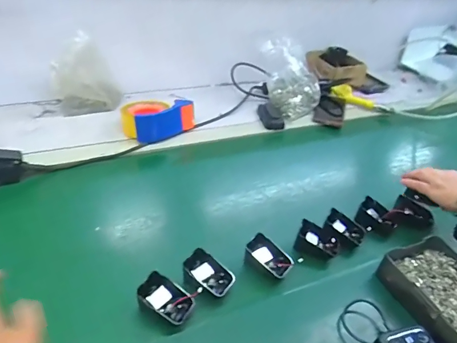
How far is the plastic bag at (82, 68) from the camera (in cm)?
85.7
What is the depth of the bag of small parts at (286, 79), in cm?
96.7
